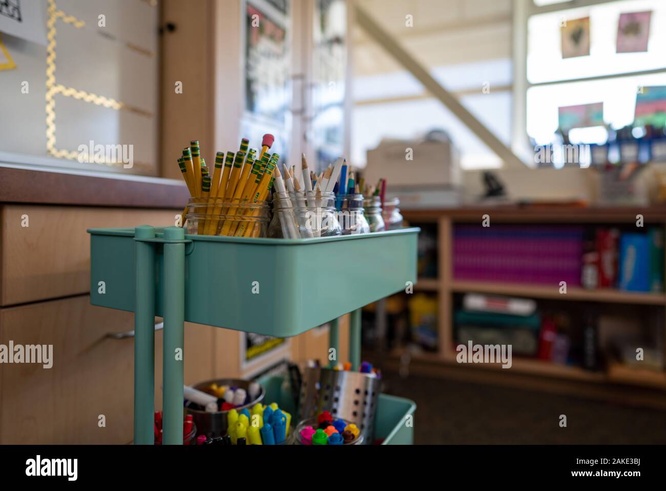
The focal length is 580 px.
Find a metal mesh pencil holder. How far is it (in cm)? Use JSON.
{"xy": [341, 397], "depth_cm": 98.9}
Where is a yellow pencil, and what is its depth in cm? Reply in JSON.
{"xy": [240, 189], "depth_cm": 73.6}
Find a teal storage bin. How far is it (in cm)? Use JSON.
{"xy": [264, 271], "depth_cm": 64.3}
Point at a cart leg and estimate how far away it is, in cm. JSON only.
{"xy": [144, 337], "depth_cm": 73.8}
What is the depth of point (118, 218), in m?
1.058
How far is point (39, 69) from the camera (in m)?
1.129
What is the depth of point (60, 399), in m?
0.951
